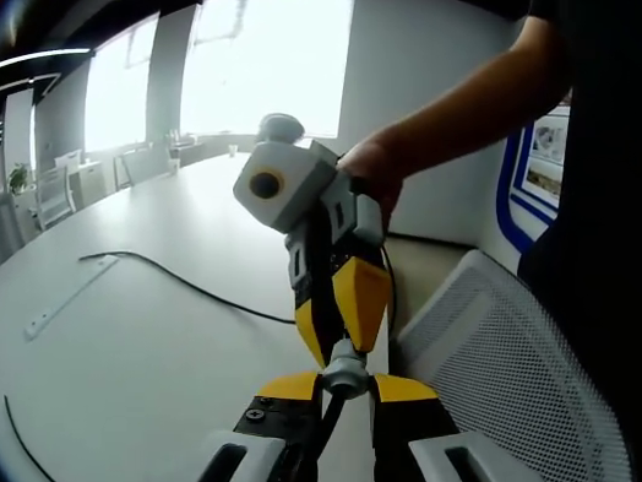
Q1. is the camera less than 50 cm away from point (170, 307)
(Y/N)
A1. Y

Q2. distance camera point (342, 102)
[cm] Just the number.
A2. 226.0

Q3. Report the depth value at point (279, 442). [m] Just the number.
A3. 0.057

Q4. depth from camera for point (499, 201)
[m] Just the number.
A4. 1.632

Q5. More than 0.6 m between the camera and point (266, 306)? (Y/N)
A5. N

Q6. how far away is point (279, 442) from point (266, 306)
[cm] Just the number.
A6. 33.3

